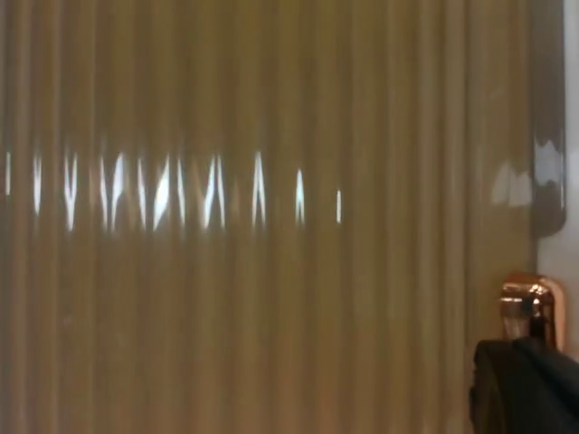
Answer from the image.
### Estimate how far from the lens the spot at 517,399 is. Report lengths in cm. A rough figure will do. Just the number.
9

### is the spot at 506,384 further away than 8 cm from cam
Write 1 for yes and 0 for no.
1

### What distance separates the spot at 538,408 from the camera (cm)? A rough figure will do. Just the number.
9

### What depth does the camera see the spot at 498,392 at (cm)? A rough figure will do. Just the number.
10

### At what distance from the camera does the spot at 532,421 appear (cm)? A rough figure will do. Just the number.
8

